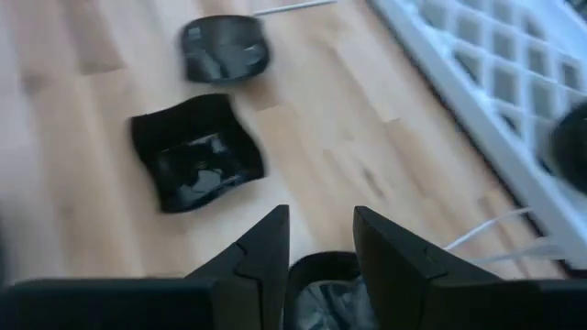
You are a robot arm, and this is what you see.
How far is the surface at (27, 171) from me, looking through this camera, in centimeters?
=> It's 22.3 cm away.
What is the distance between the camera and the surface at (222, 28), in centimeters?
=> Looks like 29.8 cm.
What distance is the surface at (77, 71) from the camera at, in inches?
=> About 10.5 in.
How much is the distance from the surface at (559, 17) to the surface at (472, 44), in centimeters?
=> 8.5 cm
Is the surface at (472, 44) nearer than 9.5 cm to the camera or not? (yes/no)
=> No.
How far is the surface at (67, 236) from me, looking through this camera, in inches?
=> I'd estimate 8.4 in.
